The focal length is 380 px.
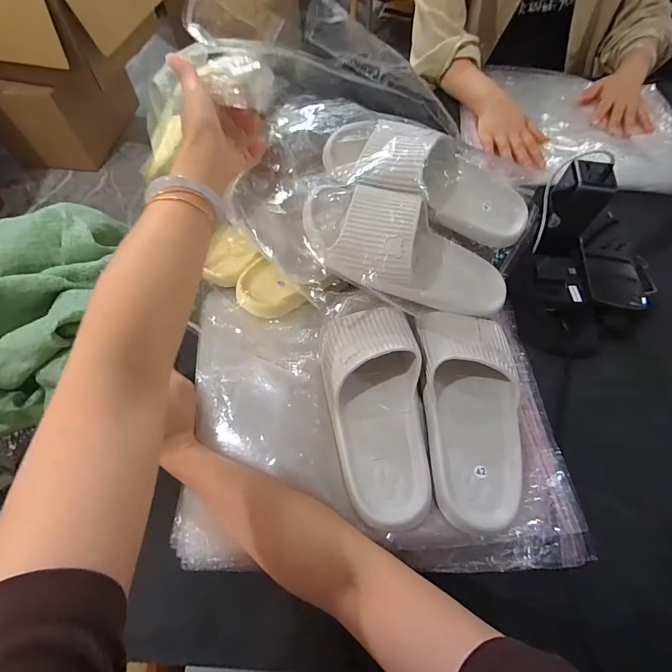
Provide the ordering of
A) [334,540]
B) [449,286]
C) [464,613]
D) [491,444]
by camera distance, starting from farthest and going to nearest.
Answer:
[449,286]
[491,444]
[334,540]
[464,613]

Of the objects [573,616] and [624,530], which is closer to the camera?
[573,616]

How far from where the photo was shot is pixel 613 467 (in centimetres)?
44.1

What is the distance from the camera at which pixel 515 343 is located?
0.480 m

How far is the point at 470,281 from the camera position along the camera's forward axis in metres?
0.460

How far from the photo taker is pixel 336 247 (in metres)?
0.416

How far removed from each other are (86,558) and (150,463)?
57 mm

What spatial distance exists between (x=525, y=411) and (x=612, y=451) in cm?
12.3

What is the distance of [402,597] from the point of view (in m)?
0.301

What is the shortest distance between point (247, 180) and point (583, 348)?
47.3 centimetres

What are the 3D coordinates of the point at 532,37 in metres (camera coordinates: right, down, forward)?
(0.453, -0.687, 0.865)

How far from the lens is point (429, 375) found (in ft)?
1.350

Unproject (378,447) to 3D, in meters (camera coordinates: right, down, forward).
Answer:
(0.046, 0.118, 0.400)

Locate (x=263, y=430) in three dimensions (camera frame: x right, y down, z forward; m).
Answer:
(-0.083, 0.109, 0.430)

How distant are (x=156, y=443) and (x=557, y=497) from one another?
14.86 inches

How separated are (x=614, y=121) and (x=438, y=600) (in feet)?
2.836

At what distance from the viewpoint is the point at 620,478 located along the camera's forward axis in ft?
1.421

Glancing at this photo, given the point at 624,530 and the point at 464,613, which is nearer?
the point at 464,613

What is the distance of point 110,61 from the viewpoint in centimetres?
145.7

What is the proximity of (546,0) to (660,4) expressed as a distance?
223mm

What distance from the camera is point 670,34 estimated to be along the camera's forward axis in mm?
792

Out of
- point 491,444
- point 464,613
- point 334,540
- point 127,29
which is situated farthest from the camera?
point 127,29

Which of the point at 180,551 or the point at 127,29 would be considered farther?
the point at 127,29
